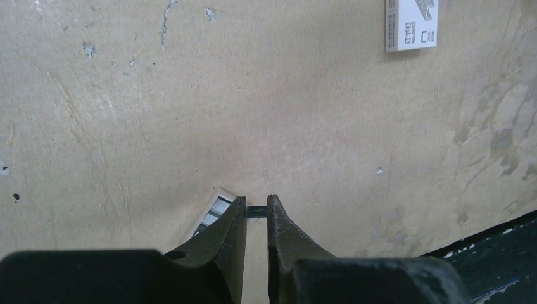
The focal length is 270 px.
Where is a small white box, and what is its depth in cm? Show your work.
Pixel: (411, 14)
Edges: (385, 25), (437, 25)
Apparent size = 437 - 385 = 52 px
Physical size ≈ 3.3 cm
Distance from the camera = focal length * physical size / apparent size = 270 * 3.3 / 52 = 17.1 cm
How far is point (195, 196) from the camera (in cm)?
18.6
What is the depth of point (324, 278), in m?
0.032
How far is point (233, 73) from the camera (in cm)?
17.2
